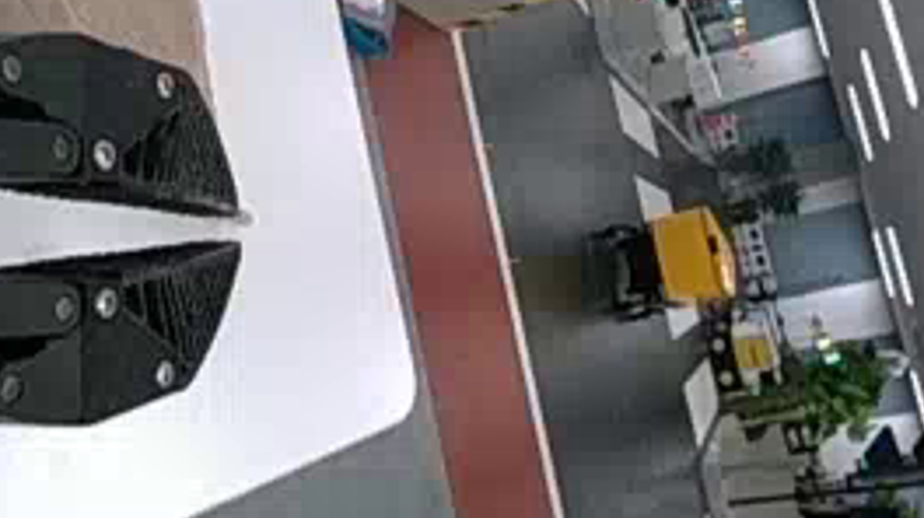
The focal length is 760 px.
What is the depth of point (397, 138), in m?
2.595
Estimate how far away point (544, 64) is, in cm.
481.6
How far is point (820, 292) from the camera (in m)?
13.566
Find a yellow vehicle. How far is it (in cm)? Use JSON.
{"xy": [670, 253], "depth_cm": 476.9}
